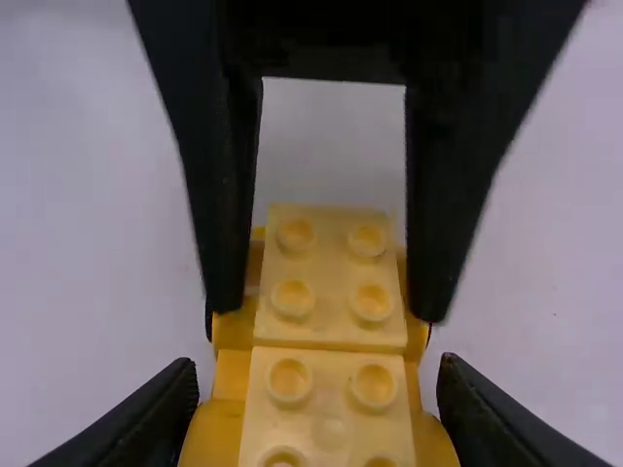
**Question:** Is point column 286, row 141 or point column 62, row 242 the nearer one?
**Answer:** Point column 62, row 242.

**Question:** What's the distance to point column 498, row 72 from the camera position? No need to be exact. Say it as you would aloud.
**Answer:** Seven centimetres.

**Question:** Check which of point column 447, row 245 and point column 403, row 139 is farther from the camera.
**Answer:** Point column 403, row 139.

**Question:** closest to cam between point column 403, row 149 and point column 240, row 306?
**Answer:** Point column 240, row 306.

